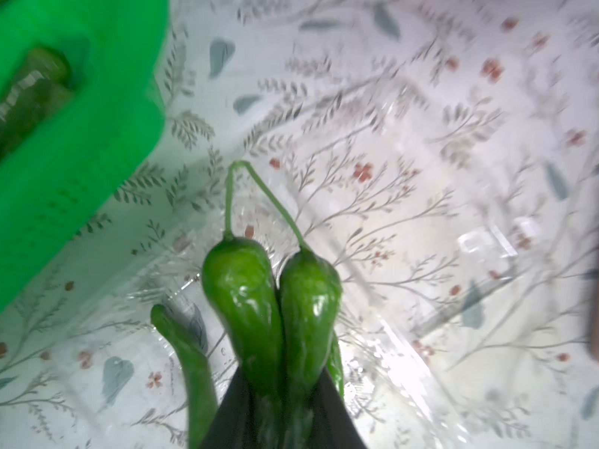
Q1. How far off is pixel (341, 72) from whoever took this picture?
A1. About 19.3 cm

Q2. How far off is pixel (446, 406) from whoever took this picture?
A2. About 18.3 cm

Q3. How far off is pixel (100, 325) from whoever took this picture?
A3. About 15.9 cm

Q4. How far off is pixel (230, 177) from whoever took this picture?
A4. About 17.7 cm

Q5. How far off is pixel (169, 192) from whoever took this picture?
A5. About 17.1 cm

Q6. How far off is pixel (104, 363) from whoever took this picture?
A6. About 15.8 cm

